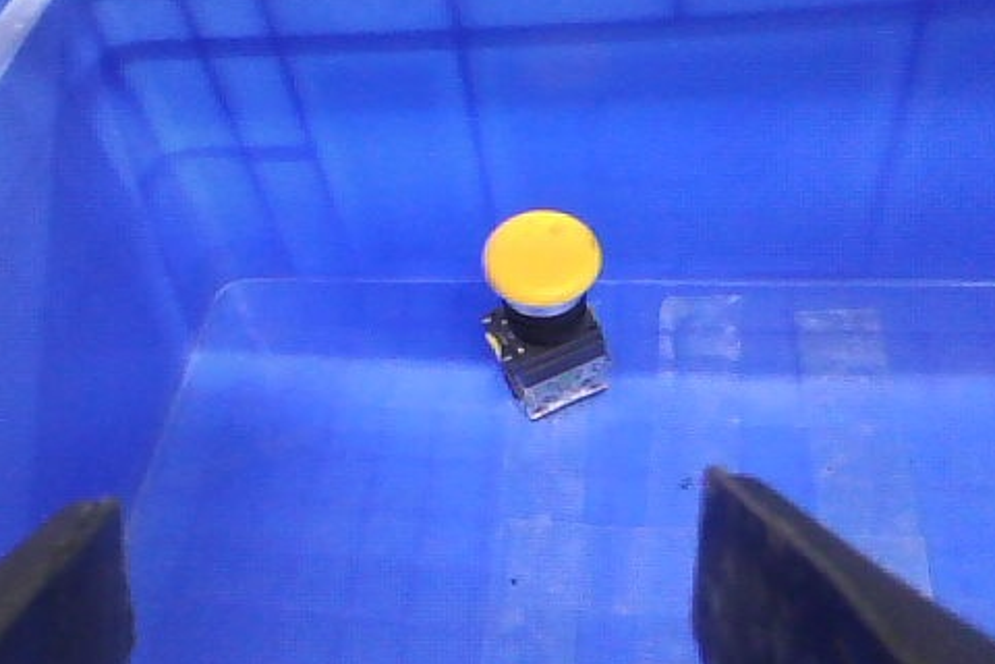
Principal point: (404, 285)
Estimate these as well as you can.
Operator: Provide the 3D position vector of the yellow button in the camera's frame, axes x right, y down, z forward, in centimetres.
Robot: (4.3, -0.9, 31.5)
